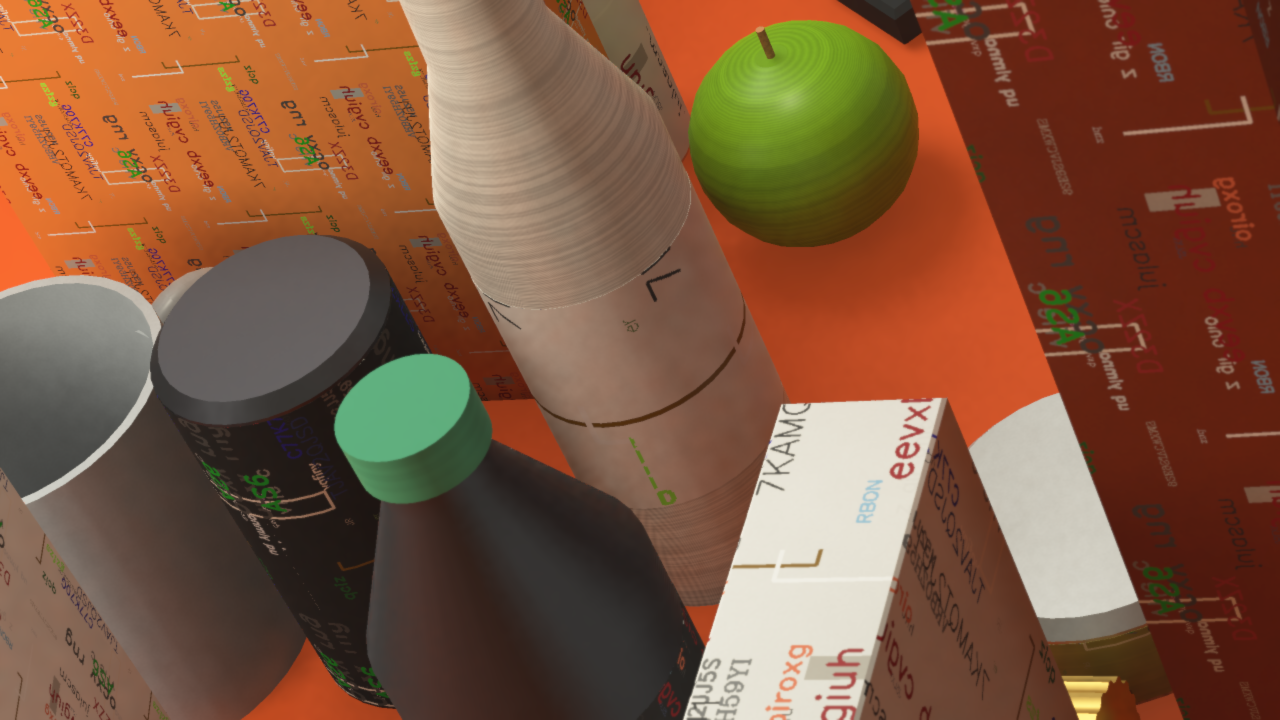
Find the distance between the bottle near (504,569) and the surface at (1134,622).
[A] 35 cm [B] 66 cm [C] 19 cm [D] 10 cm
[C]
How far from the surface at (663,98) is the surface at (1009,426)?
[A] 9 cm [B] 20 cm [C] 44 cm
[B]
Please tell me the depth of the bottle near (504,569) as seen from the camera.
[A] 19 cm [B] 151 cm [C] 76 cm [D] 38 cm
[C]
